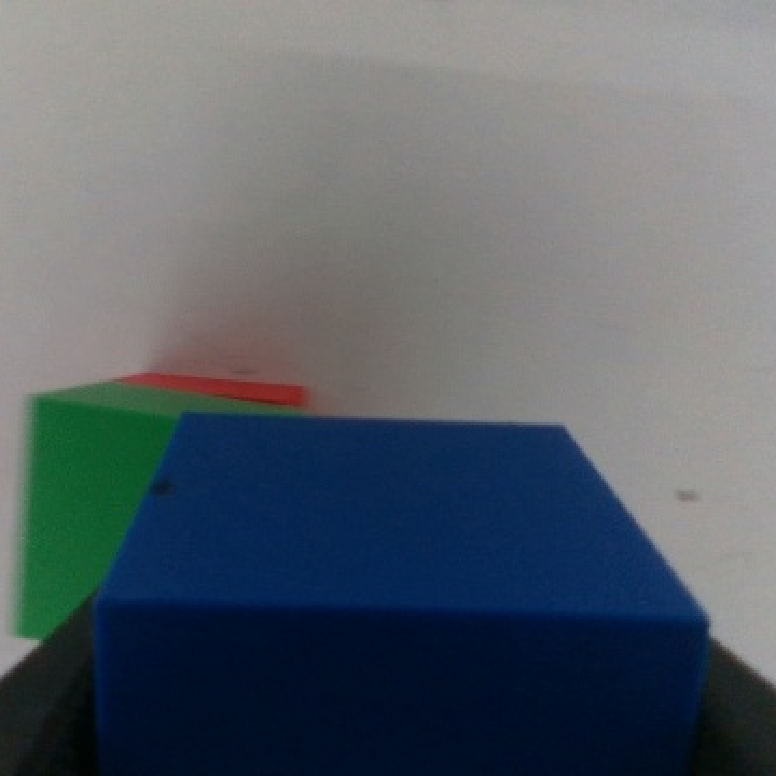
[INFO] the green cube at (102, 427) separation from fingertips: 75 millimeters
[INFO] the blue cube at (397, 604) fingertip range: 33 millimeters
